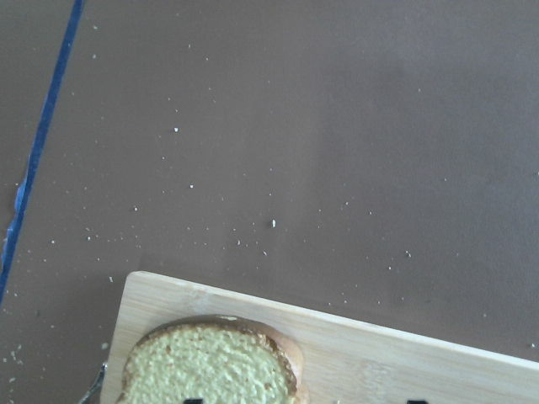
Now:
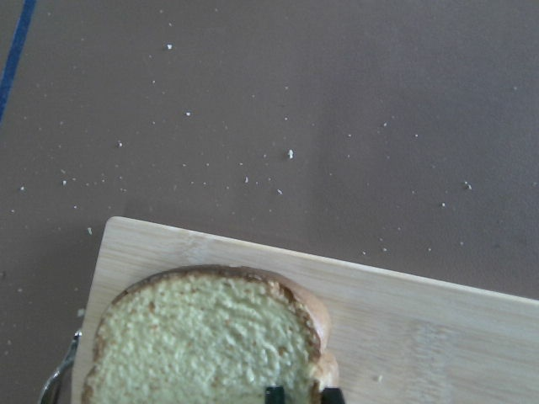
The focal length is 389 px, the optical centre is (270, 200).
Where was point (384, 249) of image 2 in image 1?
[345, 301]
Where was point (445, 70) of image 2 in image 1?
[393, 162]
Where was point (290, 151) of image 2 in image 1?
[273, 221]
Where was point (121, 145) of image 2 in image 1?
[136, 209]
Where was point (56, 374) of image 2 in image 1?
[86, 397]
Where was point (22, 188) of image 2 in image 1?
[52, 241]
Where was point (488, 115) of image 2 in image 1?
[424, 200]
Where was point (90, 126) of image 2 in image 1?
[110, 192]
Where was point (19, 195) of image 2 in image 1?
[50, 247]
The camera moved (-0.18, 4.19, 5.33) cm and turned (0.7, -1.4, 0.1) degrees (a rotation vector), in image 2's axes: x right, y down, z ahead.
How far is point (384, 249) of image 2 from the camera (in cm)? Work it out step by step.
In image 1: (345, 301)
Lens distortion: small
With the camera's turn undone = (345, 301) rotated by (-0.7, 1.4, -0.1) degrees = (355, 306)
Parallax in y = 306 - 249 = 57 px
Pixels from centre = 306 - 200 = 106 px
Depth = (focal length * move down - pixels from centre * move ahead) / parallax = (389 * 4.19 - 106 * 5.33) / 57 = (1629.91 - 564.98) / 57 = 1064.93 / 57 = 18.7 cm
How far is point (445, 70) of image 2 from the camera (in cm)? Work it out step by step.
In image 1: (393, 162)
Lens distortion: small
With the camera's turn undone = (393, 162) rotated by (-0.7, 1.4, -0.1) degrees = (403, 166)
Parallax in y = 166 - 70 = 96 px
Pixels from centre = 166 - 200 = -34 px
Depth = (focal length * move down - pixels from centre * move ahead) / parallax = (389 * 4.19 - (-34) * 5.33) / 96 = (1629.91 - (-181.22)) / 96 = 1811.13 / 96 = 18.9 cm
